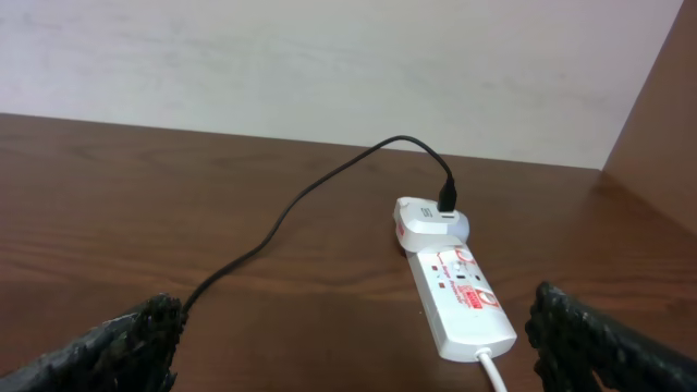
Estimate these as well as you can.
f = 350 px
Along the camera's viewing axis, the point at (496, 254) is 40cm out.
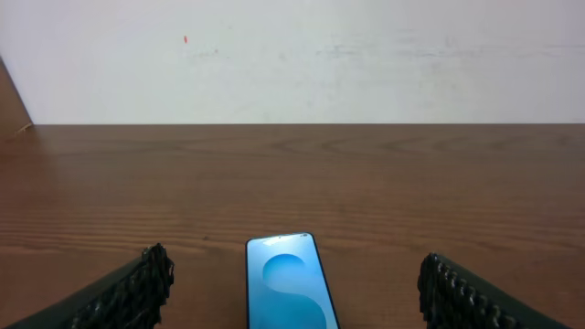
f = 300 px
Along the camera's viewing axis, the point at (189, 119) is 62cm out.
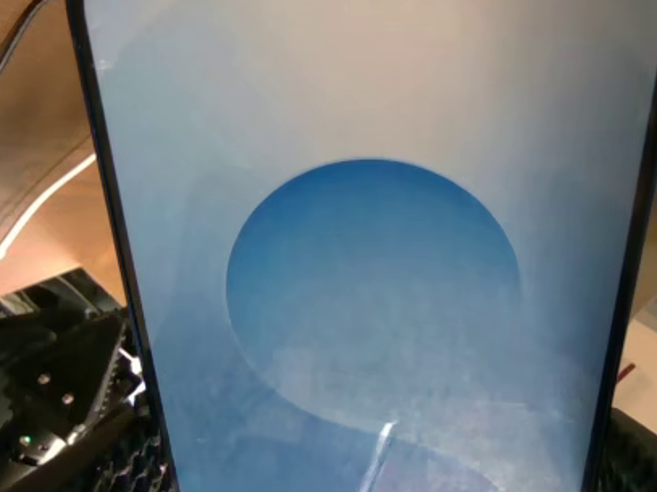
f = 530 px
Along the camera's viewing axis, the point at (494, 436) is 8cm out.
